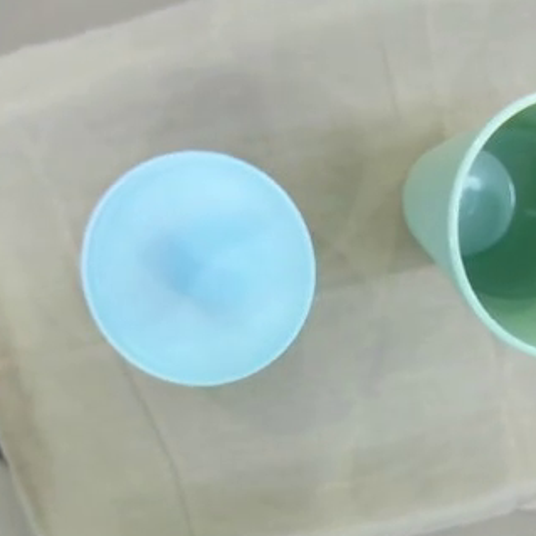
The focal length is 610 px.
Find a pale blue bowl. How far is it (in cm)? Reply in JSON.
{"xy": [199, 262], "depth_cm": 30.8}
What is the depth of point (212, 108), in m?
0.30
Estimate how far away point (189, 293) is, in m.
0.31
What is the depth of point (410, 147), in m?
0.32
